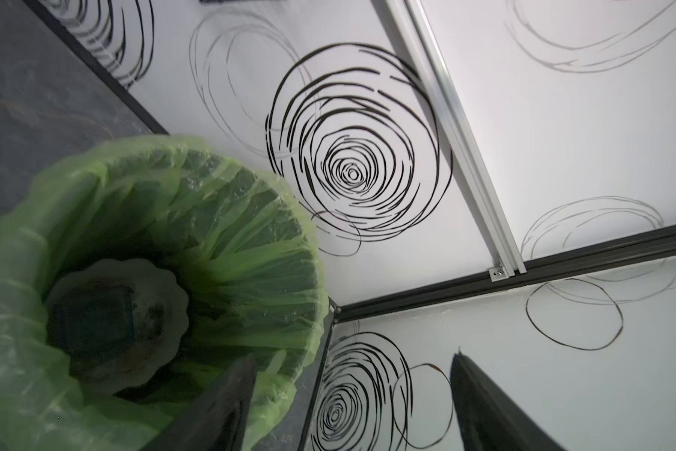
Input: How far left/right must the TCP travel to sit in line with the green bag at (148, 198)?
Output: left 170 millimeters
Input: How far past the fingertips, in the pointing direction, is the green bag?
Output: 131 millimeters
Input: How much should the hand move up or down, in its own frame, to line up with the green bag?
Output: up 13 millimeters
